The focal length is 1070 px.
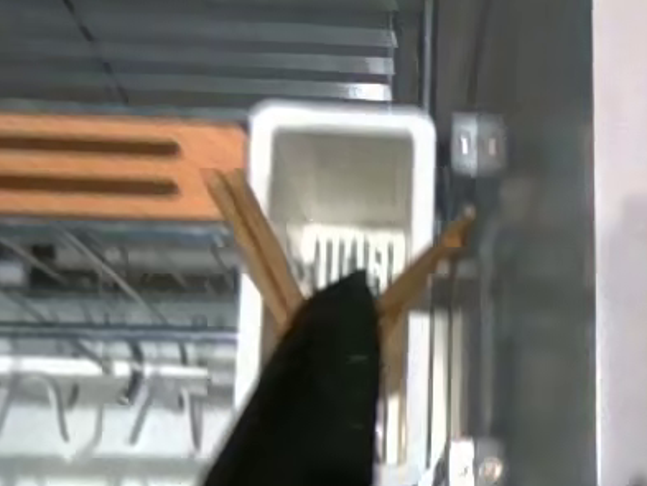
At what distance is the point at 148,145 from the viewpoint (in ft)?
1.61

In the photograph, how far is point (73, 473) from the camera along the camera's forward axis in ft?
2.65

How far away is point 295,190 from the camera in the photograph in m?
0.51

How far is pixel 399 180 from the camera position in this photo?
49.9 centimetres

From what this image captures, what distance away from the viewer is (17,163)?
1.595 ft

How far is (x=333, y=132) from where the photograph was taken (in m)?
0.48

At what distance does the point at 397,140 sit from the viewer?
47.9 centimetres

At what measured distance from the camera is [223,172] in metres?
0.46

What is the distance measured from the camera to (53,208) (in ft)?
1.56
